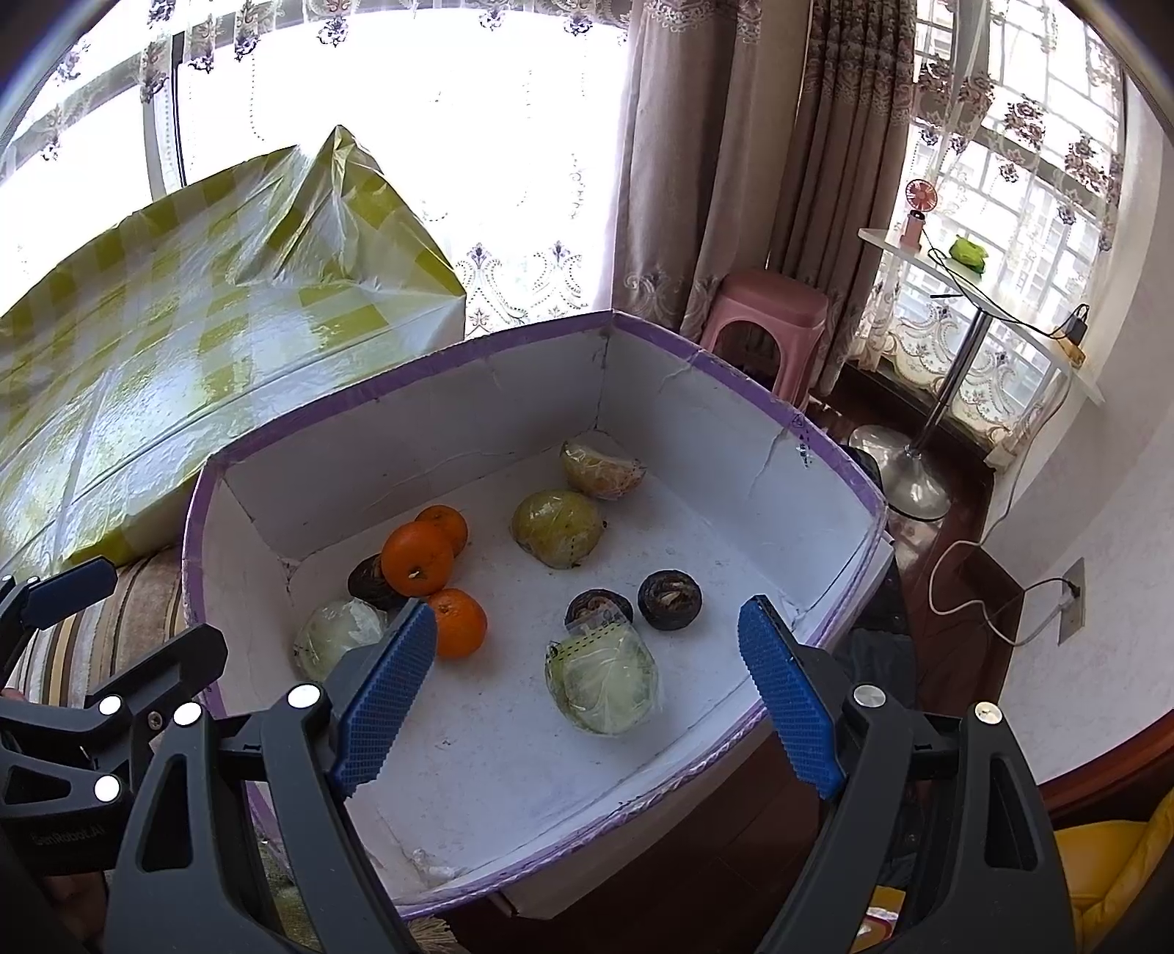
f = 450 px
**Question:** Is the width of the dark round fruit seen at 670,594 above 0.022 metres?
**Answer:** yes

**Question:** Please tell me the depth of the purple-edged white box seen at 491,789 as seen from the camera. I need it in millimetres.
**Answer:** 197 millimetres

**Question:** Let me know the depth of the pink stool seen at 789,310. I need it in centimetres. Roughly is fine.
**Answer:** 96 centimetres

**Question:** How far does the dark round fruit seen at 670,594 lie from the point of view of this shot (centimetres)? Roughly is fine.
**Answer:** 26 centimetres

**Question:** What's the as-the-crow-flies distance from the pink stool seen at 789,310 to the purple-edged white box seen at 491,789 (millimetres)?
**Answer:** 1103 millimetres

